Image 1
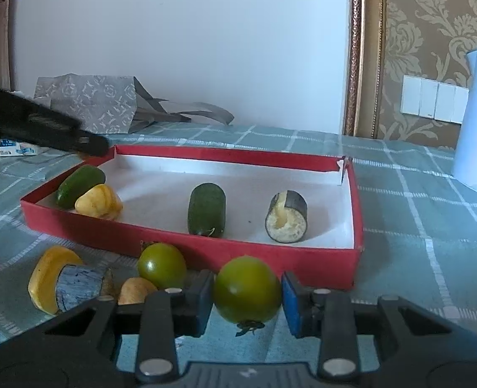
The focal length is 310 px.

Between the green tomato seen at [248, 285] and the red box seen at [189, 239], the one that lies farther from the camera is the red box.
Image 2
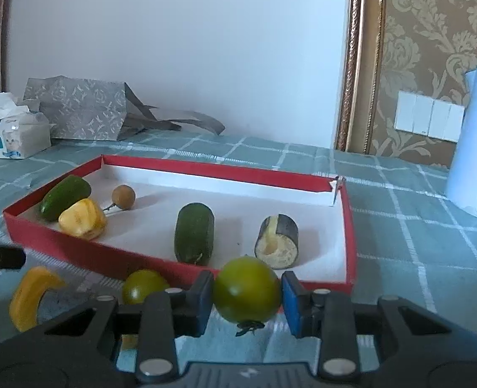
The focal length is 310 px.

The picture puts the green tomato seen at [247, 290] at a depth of 118 mm.
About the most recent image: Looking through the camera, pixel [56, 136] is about 574 mm away.
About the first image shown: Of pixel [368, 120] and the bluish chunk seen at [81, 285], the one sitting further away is pixel [368, 120].
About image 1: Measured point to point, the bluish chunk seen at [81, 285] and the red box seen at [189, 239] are 83 mm apart.
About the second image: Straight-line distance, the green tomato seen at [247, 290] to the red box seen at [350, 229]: 163 mm.
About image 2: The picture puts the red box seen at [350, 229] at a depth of 253 mm.
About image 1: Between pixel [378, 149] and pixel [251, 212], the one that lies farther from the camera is pixel [378, 149].
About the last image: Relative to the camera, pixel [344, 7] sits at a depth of 654 mm.
